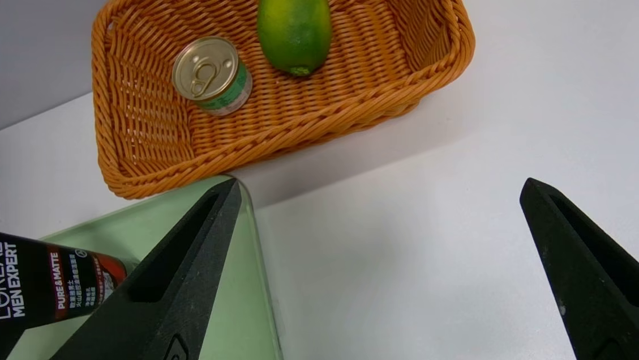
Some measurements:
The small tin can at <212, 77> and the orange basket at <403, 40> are 177mm apart.
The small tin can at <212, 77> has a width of 62mm.
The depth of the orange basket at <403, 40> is 336mm.
